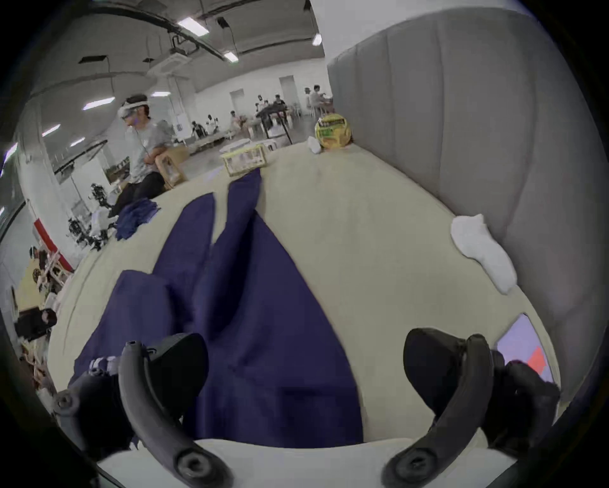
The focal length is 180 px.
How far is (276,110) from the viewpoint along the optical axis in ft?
7.292

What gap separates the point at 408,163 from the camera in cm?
34.1

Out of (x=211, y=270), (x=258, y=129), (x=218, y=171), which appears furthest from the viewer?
(x=258, y=129)

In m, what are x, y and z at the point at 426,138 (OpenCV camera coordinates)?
(0.228, -0.196, 0.249)

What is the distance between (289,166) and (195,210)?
30.2 cm

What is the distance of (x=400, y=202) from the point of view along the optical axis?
296 millimetres

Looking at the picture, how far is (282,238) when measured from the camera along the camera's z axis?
0.281m

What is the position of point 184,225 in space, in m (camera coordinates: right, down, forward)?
(-0.291, -0.047, 0.374)

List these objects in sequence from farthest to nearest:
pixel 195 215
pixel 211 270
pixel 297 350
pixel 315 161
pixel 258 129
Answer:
pixel 258 129
pixel 315 161
pixel 195 215
pixel 211 270
pixel 297 350

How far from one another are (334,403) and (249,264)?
0.201m

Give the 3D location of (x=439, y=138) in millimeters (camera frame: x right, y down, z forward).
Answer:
(231, -182, 218)

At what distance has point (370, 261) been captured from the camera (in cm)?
21.7

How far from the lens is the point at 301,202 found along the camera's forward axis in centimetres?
34.9

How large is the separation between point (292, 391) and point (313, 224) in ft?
0.769

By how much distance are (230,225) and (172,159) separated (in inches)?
56.54

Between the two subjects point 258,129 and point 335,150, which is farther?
point 258,129

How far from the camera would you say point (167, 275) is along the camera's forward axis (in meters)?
0.264

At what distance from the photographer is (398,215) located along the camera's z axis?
0.270m

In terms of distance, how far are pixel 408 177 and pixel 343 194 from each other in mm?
177

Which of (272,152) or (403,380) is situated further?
(272,152)

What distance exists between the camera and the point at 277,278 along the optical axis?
0.224 m

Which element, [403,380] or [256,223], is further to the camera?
[256,223]

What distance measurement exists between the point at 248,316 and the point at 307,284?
0.079 m
